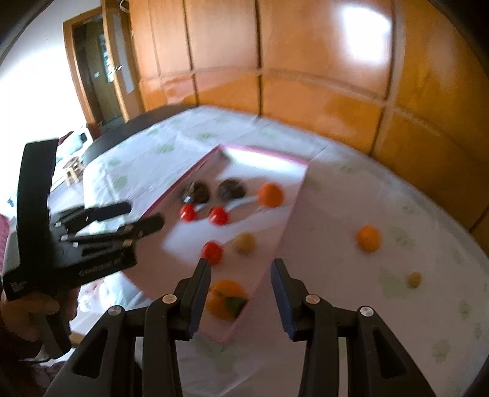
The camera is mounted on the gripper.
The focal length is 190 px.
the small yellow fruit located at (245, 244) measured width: 2.6 centimeters.
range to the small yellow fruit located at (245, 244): 21.8 centimeters.
